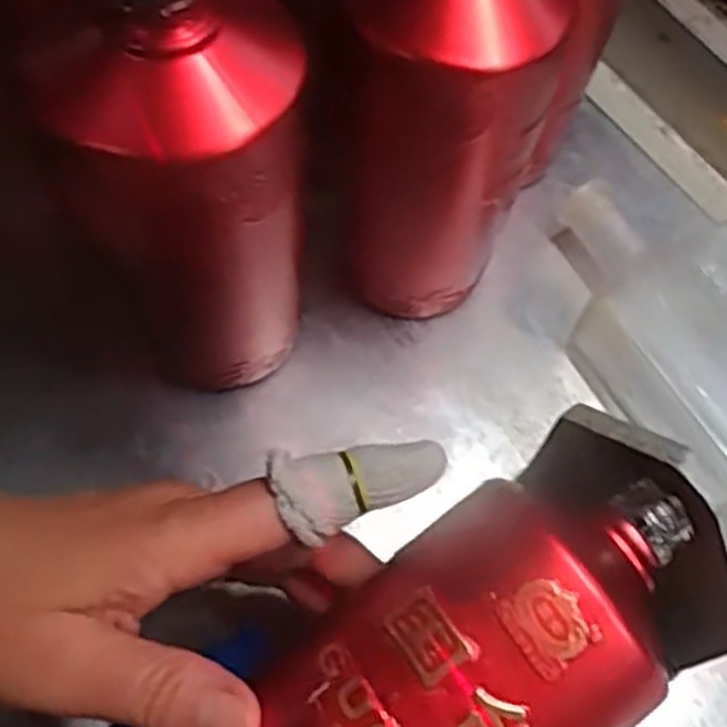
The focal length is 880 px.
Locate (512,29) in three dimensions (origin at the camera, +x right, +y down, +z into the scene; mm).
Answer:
(49, -110, 279)

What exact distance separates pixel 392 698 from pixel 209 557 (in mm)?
68

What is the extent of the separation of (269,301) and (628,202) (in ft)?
0.792

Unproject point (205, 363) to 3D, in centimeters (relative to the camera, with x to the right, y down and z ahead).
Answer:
(-6.9, -0.1, 39.2)

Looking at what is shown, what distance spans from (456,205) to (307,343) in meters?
0.117

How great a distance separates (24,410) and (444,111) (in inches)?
9.66

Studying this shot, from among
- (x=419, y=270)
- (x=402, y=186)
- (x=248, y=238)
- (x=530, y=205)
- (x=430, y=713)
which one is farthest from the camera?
(x=530, y=205)

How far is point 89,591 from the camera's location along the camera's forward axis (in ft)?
0.861

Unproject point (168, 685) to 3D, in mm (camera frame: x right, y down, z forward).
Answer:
(-53, 87, 251)

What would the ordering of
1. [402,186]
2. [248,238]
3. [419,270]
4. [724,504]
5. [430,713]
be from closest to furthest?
[430,713]
[724,504]
[248,238]
[402,186]
[419,270]

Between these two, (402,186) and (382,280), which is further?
(382,280)

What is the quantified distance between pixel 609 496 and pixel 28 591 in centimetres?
17.8

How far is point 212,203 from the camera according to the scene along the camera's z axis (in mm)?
273

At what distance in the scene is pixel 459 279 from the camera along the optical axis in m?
0.408

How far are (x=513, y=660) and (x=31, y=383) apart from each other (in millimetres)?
268

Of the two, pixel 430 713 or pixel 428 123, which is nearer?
pixel 430 713

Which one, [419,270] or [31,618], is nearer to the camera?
[31,618]

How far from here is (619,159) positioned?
0.477m

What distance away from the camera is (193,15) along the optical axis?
0.240 m

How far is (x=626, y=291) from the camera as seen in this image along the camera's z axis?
391 mm

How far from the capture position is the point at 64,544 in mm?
270

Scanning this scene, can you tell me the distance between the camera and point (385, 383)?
16.87 inches

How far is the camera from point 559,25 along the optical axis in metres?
0.283
